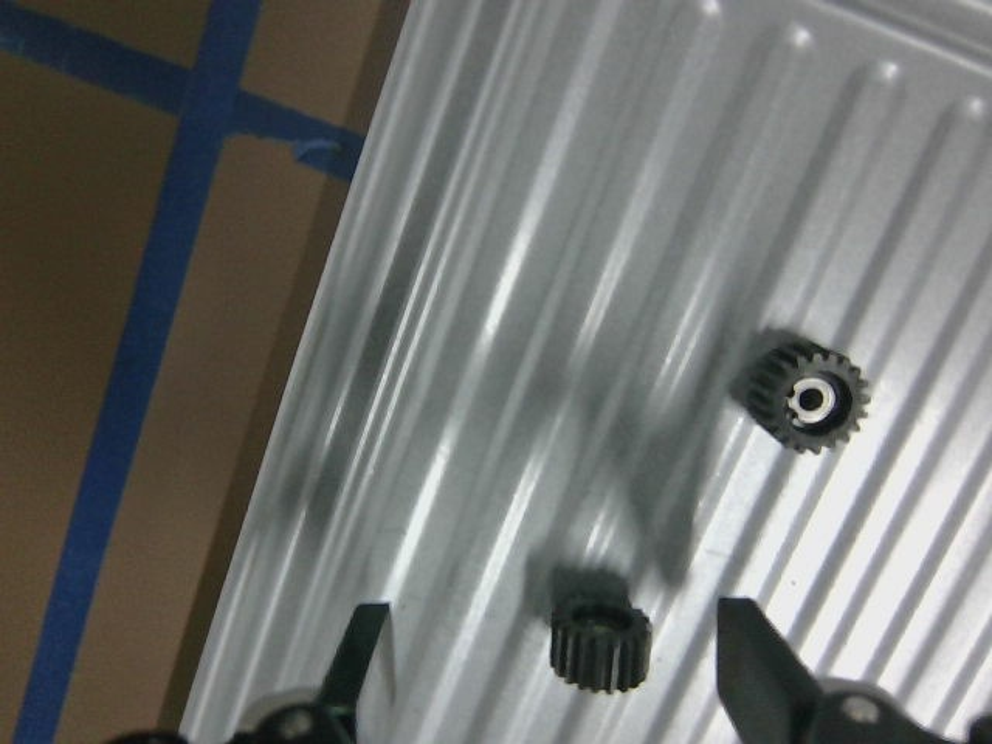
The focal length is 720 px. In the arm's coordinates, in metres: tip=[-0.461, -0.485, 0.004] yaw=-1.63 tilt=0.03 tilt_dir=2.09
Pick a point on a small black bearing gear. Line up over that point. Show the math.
Small black bearing gear: at (808, 394)
Where the gripper would land: (552, 631)
Offset right in the picture ≈ 0.053 m
Offset up in the picture ≈ 0.053 m
Picture right, in the arm's axes = (cos(yaw), sin(yaw)) = (cos(-1.63), sin(-1.63)) = (-0.059, -0.998)
Picture up, in the arm's axes = (-sin(yaw), cos(yaw)) = (0.998, -0.059)
Move = offset right · picture right + offset up · picture up = 0.053 · (-0.059, -0.998) + 0.053 · (0.998, -0.059) = (0.050, -0.056) m
Target = tip + move = (-0.461, -0.485) + (0.050, -0.056) = (-0.411, -0.541) m
Distance to move = √(0.050² + (-0.056)²) = 0.075 m
Lined up before moving (within 0.02 m)? 0.075 ≥ 0.02, so no
